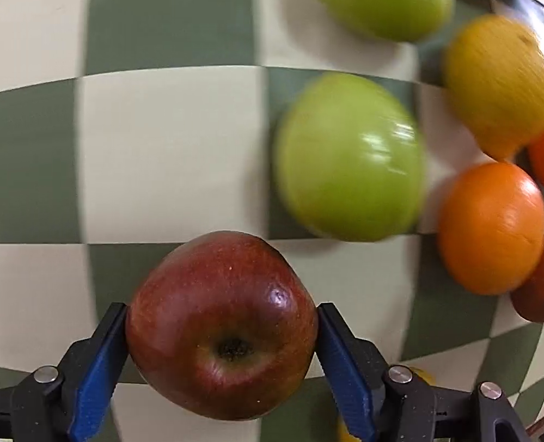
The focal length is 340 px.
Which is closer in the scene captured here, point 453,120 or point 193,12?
point 193,12

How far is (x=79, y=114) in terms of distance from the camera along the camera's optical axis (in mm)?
118

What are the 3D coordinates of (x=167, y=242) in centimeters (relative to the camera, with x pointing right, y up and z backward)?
(-4.3, -0.9, -13.2)

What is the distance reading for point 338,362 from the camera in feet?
0.305

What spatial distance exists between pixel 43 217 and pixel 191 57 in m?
0.095

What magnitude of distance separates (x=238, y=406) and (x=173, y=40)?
13.9 cm

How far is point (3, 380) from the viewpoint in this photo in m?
0.126

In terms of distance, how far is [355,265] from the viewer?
0.147m

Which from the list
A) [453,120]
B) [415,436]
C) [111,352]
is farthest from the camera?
[453,120]

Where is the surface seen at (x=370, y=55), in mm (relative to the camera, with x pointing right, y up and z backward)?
(47, 74, -135)

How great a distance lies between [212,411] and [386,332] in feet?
0.331

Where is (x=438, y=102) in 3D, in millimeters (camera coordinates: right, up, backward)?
(85, 58, -144)

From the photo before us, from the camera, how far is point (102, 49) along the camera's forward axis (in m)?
0.115

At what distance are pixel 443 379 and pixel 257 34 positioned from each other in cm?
21.3

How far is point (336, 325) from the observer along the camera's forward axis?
10.3 centimetres

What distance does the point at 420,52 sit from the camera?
5.47 inches

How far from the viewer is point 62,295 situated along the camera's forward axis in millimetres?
127

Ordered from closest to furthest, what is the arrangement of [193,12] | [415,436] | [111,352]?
[415,436]
[111,352]
[193,12]

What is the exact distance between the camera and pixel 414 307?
157 millimetres

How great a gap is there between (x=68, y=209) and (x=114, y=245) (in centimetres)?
2.6

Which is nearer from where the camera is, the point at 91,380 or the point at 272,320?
the point at 91,380

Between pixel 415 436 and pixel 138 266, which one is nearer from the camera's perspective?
pixel 415 436

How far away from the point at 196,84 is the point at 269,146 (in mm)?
39
